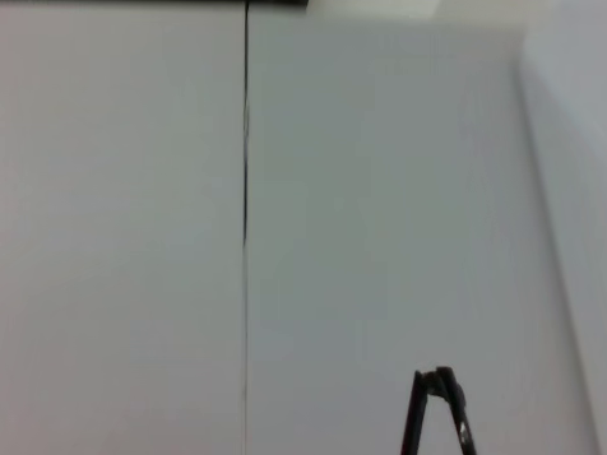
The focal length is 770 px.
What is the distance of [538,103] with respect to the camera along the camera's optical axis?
108.2 centimetres

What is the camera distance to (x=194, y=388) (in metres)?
0.844

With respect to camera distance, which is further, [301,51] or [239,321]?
[301,51]

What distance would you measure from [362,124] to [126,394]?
0.476 m

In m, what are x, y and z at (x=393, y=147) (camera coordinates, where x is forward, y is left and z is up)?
(1.044, -0.122, 0.109)

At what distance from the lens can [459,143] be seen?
1.064 m

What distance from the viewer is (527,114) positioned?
1111 millimetres

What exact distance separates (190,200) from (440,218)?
0.321 meters

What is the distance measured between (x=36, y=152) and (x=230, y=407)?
1.333 ft

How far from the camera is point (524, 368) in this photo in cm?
91.0

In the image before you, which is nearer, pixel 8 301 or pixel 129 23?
pixel 8 301

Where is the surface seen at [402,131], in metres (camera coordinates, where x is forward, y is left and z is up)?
(1.060, -0.136, 0.132)

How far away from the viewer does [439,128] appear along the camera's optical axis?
1072 mm

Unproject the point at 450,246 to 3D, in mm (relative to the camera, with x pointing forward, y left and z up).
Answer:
(979, -187, -24)

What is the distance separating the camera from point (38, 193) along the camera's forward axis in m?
0.941

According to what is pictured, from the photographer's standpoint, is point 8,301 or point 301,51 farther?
point 301,51

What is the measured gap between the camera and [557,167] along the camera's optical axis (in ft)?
3.316

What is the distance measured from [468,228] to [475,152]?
125mm

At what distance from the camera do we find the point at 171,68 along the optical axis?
106.4 centimetres

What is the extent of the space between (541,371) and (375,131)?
1.237 feet

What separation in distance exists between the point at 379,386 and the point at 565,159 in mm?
382
